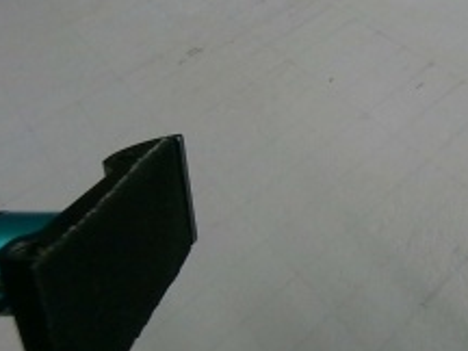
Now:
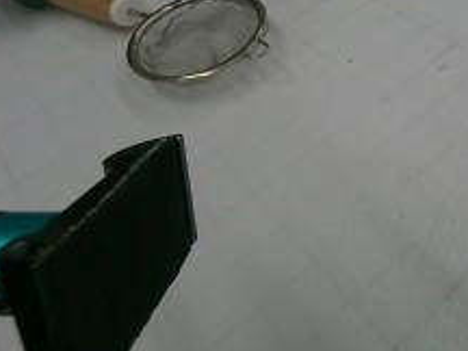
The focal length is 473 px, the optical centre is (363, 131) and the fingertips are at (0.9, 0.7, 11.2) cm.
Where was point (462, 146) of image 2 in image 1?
[438, 160]
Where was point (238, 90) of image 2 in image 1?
[224, 109]
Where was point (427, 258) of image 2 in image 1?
[405, 269]
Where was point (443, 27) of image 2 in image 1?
[420, 46]
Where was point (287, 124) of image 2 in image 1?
[271, 141]
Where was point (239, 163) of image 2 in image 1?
[224, 179]
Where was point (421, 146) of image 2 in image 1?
[399, 161]
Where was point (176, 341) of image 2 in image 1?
out of view
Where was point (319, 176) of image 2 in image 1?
[302, 191]
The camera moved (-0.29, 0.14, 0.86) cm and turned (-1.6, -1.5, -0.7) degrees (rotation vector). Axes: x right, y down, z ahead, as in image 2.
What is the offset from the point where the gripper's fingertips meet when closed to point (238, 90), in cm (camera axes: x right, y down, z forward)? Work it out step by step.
In image 1: (224, 109)
Lens distortion: small
Corrected for the turn = (224, 109) rotated by (1.6, 1.5, 0.7) degrees = (237, 94)
Shift in y = 94 - 90 = 4 px, too small to triangulate
Depth ≈ 22.0 cm
Right of the camera = (x - centre x) * depth / focal length = (238 - 363) * 22.0 / 473 = -5.8 cm
Down from the camera = (y - centre y) * depth / focal length = (90 - 131) * 22.0 / 473 = -1.9 cm
From the fingertips = (right, down, depth) - fingertips = (-5.8, -1.9, 22.0) - (0.9, 0.7, 11.2) = (-6.7, -2.6, 10.8) cm
Is that point where the fingertips would close? no
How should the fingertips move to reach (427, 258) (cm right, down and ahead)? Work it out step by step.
In image 1: (405, 269)
Lens distortion: small
Corrected for the turn = (405, 269) rotated by (1.6, 1.5, 0.7) degrees = (416, 256)
Shift in x = 416 - 427 = -11 px
Pixels from centre = 416 - 363 = 53 px
Depth = (focal length * move right - pixels from centre * move ahead) / shift = (473 * (-0.29) - 53 * 0.86) / (-11) = (-137.17 - 45.58) / (-11) = -182.75 / (-11) = 16.6 cm
Right of the camera = (x - centre x) * depth / focal length = (427 - 363) * 16.6 / 473 = 2.2 cm
Down from the camera = (y - centre y) * depth / focal length = (258 - 131) * 16.6 / 473 = 4.5 cm
From the fingertips = (right, down, depth) - fingertips = (2.2, 4.5, 16.6) - (0.9, 0.7, 11.2) = (1.3, 3.8, 5.4) cm
Is that point where the fingertips would close? no
